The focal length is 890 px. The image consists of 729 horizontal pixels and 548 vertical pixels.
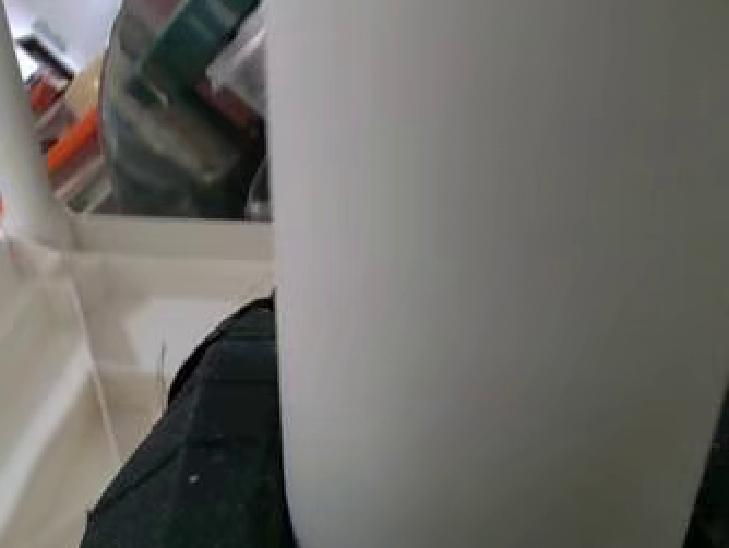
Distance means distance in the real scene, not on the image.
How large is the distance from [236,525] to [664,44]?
41 millimetres

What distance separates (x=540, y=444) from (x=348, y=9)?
2.9 centimetres

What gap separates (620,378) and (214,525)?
0.028 meters

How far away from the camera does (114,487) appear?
69mm

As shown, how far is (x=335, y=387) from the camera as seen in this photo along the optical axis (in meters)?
0.056

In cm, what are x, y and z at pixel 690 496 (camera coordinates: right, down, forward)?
(2.1, 1.5, 5.8)

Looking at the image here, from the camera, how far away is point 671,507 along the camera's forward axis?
5.8 centimetres

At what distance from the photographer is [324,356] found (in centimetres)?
5.6

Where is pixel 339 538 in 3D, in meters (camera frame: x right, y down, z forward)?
(-0.002, 0.017, 0.060)

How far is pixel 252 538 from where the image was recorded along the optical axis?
59 millimetres

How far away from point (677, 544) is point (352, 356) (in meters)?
0.026

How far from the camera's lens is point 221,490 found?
62 mm

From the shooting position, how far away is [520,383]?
5.3 cm

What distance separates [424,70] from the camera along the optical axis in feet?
0.176

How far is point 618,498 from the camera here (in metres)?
0.056

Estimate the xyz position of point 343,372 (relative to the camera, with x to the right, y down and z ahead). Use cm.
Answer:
(-0.1, 0.6, 5.5)
